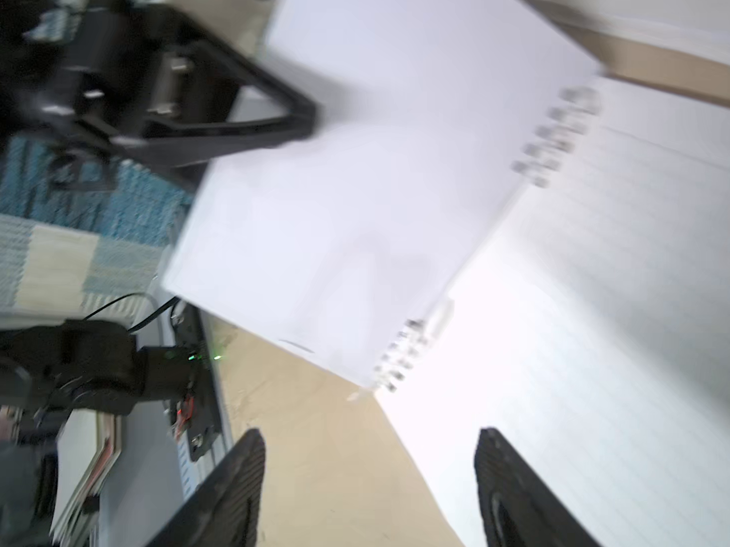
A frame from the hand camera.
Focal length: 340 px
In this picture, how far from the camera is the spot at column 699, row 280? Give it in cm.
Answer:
That's 13.3 cm.
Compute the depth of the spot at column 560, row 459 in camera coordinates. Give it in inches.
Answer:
The depth is 6.2 in.
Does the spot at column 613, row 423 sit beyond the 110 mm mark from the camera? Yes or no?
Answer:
yes
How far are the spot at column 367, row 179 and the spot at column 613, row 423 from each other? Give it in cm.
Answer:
I get 15.5 cm.
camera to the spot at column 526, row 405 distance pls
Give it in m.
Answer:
Depth: 0.171 m.
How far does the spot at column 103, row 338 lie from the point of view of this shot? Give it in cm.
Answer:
The depth is 37.8 cm.
